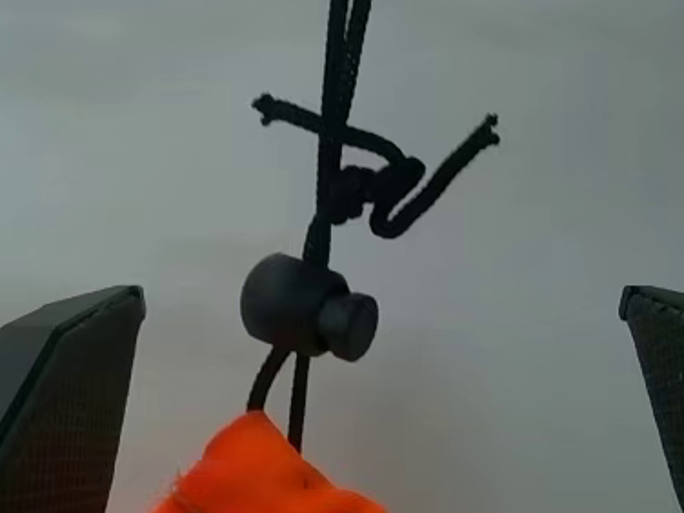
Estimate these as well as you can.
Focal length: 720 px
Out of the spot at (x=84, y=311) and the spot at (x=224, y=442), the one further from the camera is the spot at (x=224, y=442).
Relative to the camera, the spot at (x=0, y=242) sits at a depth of 0.154 meters.
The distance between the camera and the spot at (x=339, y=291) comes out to 0.108 meters.
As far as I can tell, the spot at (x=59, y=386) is 0.073 meters from the camera.
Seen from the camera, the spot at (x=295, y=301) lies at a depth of 0.102 meters.
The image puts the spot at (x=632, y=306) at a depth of 0.102 meters.
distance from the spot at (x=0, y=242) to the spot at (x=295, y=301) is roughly 0.085 meters
